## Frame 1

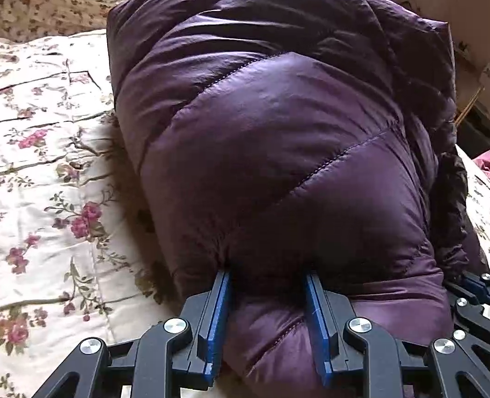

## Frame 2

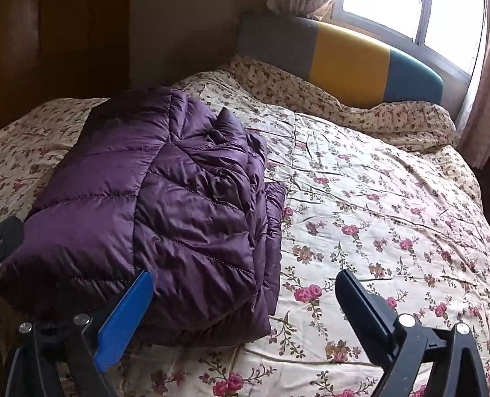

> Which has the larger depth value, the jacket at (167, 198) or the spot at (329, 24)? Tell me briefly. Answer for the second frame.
It's the spot at (329, 24).
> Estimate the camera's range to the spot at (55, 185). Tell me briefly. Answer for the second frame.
Roughly 14.0 centimeters.
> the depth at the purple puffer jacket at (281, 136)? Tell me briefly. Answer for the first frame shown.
Somewhere near 10.7 centimeters.
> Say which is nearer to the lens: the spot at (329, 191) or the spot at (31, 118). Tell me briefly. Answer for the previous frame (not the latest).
The spot at (329, 191) is nearer.
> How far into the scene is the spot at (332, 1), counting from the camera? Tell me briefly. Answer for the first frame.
I'd estimate 13.0 centimeters.
